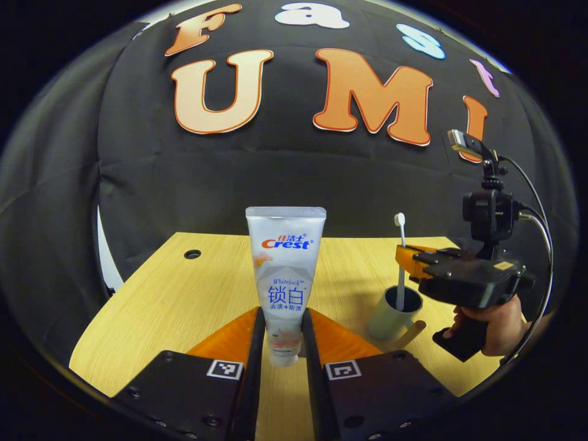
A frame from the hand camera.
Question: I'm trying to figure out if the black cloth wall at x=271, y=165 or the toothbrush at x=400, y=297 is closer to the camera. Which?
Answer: Should be the toothbrush.

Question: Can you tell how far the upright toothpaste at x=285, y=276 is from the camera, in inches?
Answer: It's roughly 4.3 in from the lens.

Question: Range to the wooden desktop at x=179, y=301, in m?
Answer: Maybe 0.360 m.

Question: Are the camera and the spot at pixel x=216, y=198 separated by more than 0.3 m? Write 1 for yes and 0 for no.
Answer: 1

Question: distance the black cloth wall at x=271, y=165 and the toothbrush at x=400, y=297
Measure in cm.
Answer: 48.1 cm

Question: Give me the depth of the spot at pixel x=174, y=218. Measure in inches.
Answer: It's 23.9 in away.

